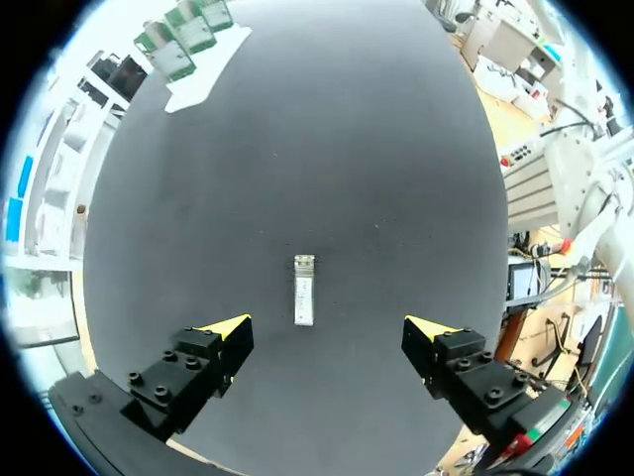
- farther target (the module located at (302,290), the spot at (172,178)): the spot at (172,178)
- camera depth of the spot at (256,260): 16.8 centimeters
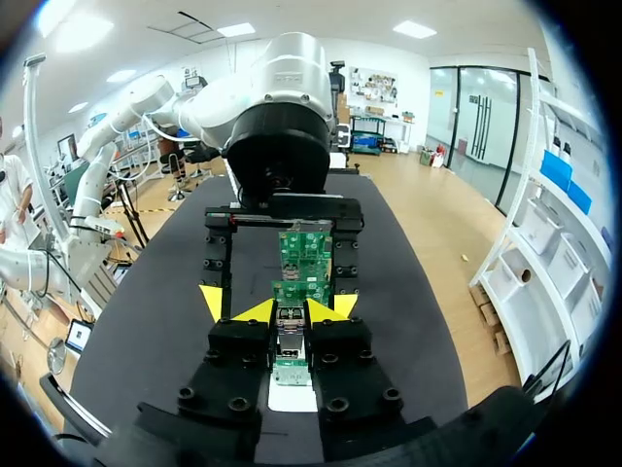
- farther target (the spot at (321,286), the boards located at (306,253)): the boards located at (306,253)
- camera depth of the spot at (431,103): 313.2 centimeters
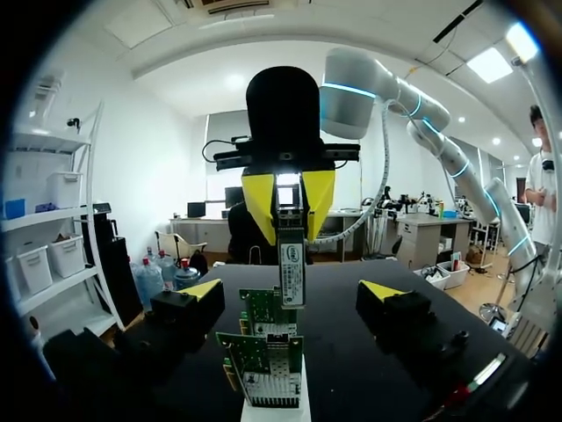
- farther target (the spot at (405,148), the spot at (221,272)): the spot at (405,148)
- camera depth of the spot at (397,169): 278.9 centimeters
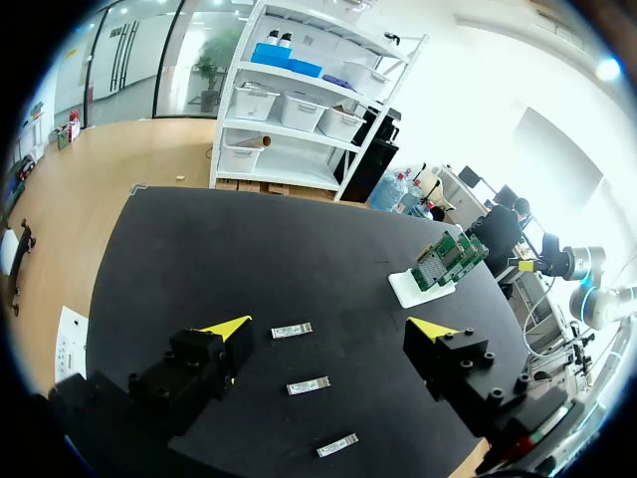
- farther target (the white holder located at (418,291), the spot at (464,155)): the spot at (464,155)
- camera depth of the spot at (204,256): 27.7 centimeters
